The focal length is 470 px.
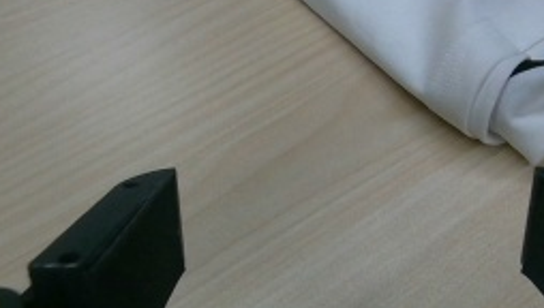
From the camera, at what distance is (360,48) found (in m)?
0.21

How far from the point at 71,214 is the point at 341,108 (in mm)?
115

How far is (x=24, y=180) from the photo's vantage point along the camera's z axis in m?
0.20

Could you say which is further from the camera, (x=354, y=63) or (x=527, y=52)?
(x=354, y=63)

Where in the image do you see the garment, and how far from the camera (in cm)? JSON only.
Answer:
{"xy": [504, 1], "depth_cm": 18.4}

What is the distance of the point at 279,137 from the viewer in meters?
0.19

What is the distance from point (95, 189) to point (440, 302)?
0.14 metres

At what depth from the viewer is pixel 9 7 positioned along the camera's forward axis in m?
0.28

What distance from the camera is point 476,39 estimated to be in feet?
0.56

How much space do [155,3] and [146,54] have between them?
0.04 metres

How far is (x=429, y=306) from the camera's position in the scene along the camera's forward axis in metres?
0.14

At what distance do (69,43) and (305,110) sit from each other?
0.438ft

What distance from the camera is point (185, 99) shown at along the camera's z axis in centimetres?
21.3

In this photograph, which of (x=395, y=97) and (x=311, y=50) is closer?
(x=395, y=97)

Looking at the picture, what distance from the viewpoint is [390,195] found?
168mm

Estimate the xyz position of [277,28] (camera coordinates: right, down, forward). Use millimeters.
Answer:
(3, -63, 235)

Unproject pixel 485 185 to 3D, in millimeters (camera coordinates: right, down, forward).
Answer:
(79, 11, 165)

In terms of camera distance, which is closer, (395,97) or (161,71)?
(395,97)
